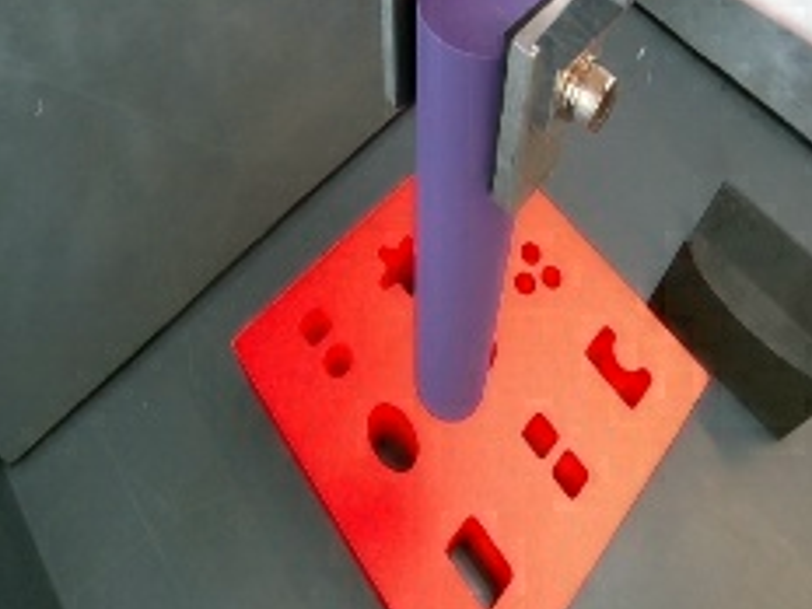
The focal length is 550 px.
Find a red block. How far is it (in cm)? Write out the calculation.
Location: (523, 470)
Edges: (343, 536), (620, 284)
Size in pixels = √((620 - 343)² + (536 - 284)²) = 374 px
Physical size ≈ 22.5 cm
Depth = focal length · physical size / size in pixels = 550 · 22.5 / 374 = 33.1 cm
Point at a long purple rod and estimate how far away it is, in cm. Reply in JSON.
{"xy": [460, 204], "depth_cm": 15.7}
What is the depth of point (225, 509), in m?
0.360
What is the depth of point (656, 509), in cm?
37.6
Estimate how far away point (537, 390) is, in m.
0.355
